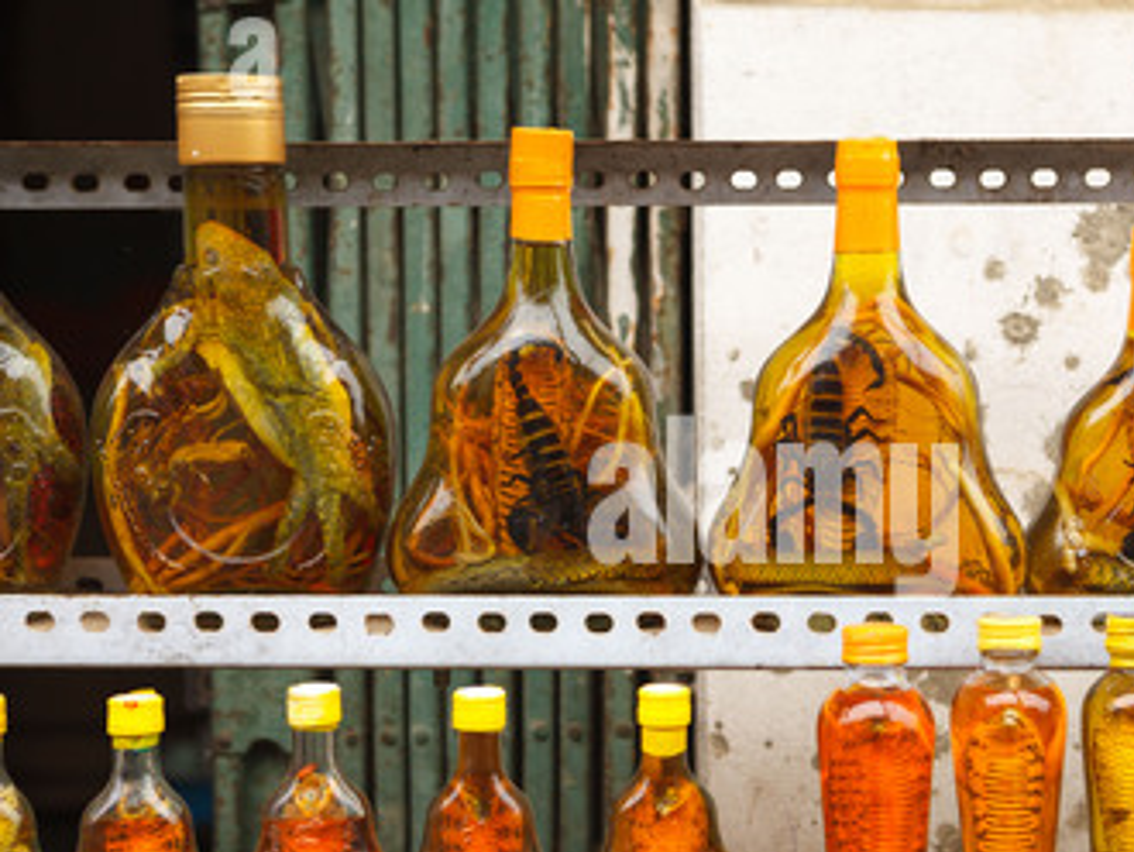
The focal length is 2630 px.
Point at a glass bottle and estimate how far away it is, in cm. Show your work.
Location: (238, 389)
Edge pixels: (225, 73), (252, 589)
Size in the image = √((252 - 225)² + (589 - 73)²) = 517 px
True size ≈ 27.4 cm
Depth = focal length · true size / size in the image = 2630 · 27.4 / 517 = 139.4 cm
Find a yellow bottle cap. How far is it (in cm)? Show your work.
Location: (541, 183)
Edge pixels: (541, 128), (541, 242)
Size in the image = 242 - 128 = 114 px
True size ≈ 6.0 cm
Depth = focal length · true size / size in the image = 2630 · 6.0 / 114 = 138.4 cm
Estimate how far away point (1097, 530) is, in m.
1.405
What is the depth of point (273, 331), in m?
1.409
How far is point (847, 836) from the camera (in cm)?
139.1
